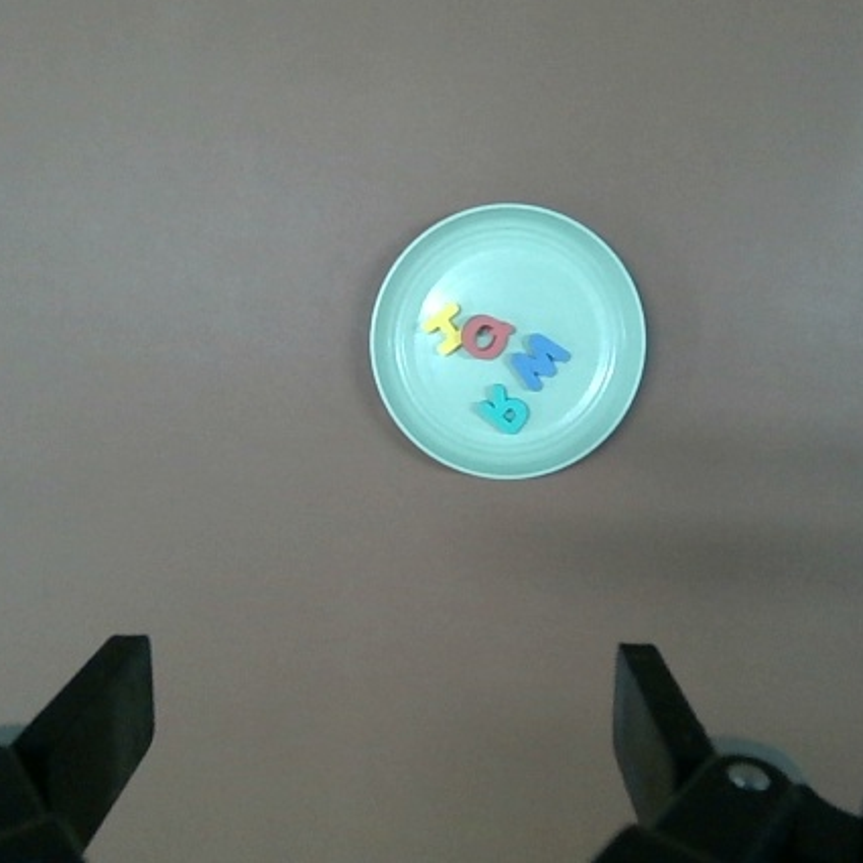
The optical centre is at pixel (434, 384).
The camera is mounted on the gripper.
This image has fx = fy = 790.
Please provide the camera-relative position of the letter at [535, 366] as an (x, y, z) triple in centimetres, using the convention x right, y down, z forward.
(7.4, -1.3, 58.6)
